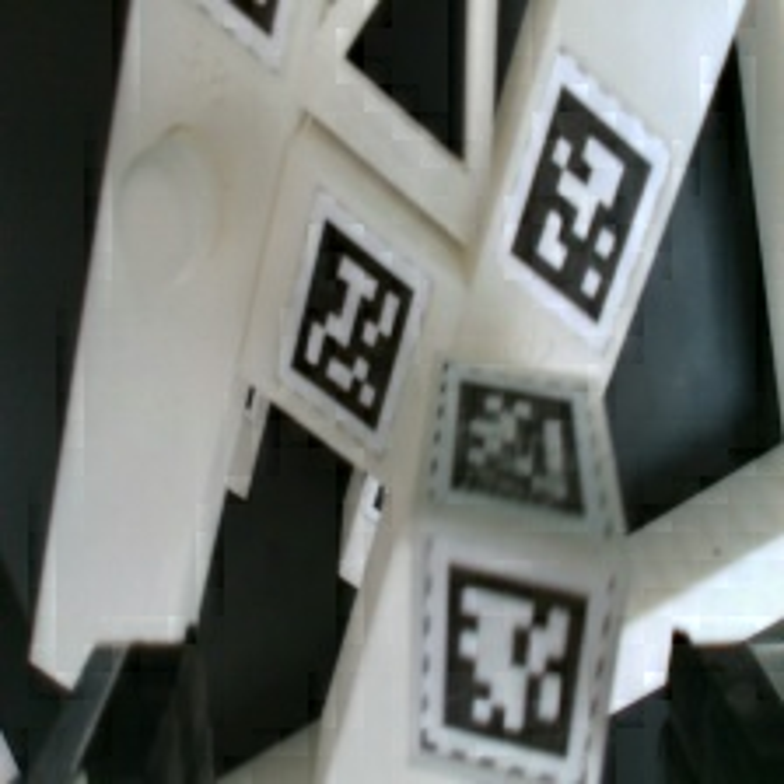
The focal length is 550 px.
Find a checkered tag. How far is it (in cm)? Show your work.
Position in the image: (519, 652)
Edges: (421, 655), (610, 663)
Span in the image = √((610 - 421)² + (663 - 655)²) = 189 px
Actual span ≈ 2.9 cm
Depth = focal length × actual span / span in the image = 550 × 2.9 / 189 = 8.4 cm
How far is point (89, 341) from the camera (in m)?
0.12
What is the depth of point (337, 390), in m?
0.12
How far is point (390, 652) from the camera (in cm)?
13.1
